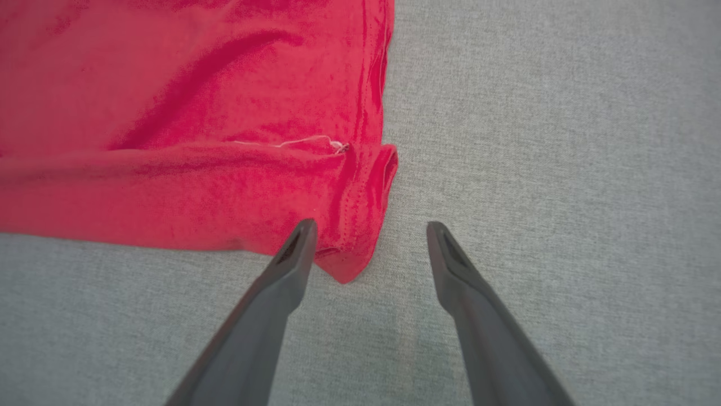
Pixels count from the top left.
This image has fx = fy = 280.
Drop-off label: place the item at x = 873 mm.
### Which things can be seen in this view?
Red cloth, grey fabric surface, two gripper fingers

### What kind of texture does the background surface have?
It has a fine, speckled woven texture.

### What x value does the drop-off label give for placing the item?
The label gives an x value of 873 mm.

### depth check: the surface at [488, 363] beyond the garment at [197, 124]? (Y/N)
N

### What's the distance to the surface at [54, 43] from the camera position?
Estimated at 20.3cm.

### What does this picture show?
A piece of bright red fabric with a folded edge lies on a grey woven surface, with two dark gripper fingers reaching in from the bottom.

